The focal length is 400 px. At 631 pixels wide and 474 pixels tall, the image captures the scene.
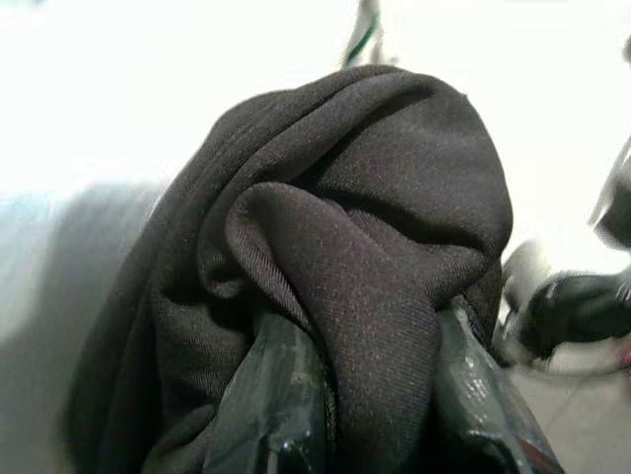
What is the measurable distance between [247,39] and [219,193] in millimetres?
150

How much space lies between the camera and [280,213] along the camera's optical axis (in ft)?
0.243

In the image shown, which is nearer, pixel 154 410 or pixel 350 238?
pixel 350 238

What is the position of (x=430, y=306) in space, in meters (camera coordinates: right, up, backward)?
(0.019, -0.012, -0.067)

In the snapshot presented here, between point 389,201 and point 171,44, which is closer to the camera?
point 389,201

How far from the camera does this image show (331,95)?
86 millimetres

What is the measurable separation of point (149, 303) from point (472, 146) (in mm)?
84

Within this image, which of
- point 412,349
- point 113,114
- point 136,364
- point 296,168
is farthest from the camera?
point 113,114

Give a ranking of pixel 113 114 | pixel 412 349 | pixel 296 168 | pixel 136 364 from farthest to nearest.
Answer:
pixel 113 114 > pixel 136 364 > pixel 296 168 > pixel 412 349

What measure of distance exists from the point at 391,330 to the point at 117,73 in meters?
0.139

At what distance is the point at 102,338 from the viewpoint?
0.121 metres

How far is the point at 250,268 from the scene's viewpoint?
0.076 metres

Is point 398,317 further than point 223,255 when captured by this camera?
No

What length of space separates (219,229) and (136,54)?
0.361ft

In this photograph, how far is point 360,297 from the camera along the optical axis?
63mm

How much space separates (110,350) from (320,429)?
88 mm

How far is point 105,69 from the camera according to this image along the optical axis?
0.141 metres

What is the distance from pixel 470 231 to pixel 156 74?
139 mm

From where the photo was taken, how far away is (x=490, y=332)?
0.096m

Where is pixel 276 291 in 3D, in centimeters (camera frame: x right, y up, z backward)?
(-0.7, -1.0, -7.2)

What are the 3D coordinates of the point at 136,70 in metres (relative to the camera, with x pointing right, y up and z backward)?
(-0.069, 0.063, -0.152)

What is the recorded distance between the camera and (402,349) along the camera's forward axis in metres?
0.060

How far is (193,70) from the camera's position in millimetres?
177
